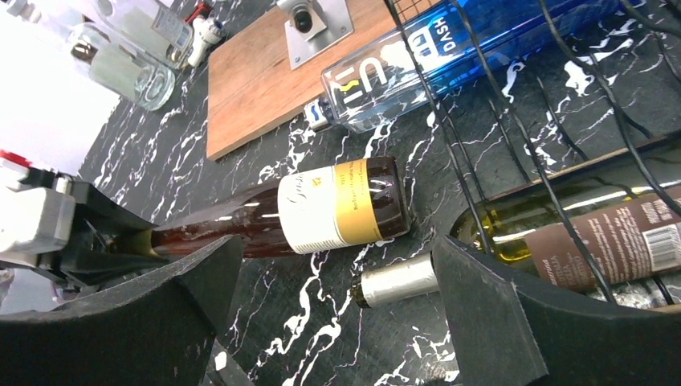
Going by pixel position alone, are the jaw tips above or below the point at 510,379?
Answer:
above
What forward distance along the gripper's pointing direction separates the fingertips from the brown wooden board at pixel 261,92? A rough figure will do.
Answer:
36 cm
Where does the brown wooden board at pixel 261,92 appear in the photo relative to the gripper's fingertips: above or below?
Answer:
above
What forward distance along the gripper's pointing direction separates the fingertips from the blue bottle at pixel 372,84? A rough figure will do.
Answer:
20 cm
